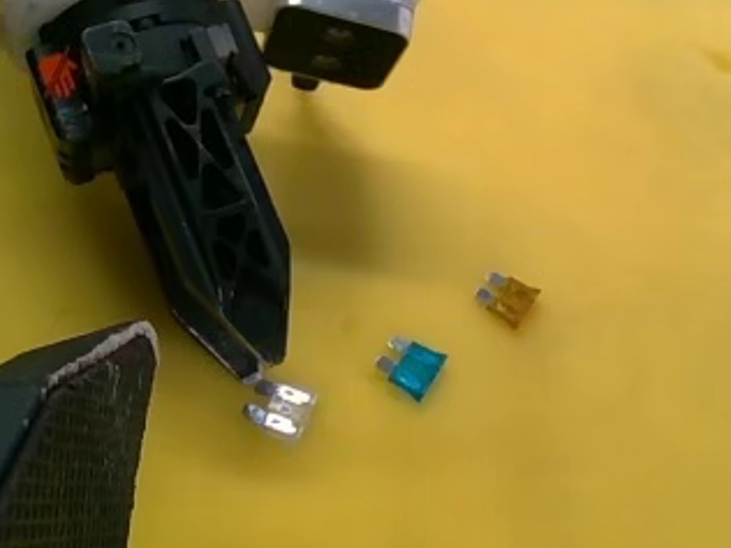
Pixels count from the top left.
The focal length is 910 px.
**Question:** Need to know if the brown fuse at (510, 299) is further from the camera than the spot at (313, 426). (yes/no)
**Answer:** yes

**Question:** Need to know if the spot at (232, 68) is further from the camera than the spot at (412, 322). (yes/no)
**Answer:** no

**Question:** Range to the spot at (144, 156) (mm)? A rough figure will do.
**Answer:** 232 millimeters

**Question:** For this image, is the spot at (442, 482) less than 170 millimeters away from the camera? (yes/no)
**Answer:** no

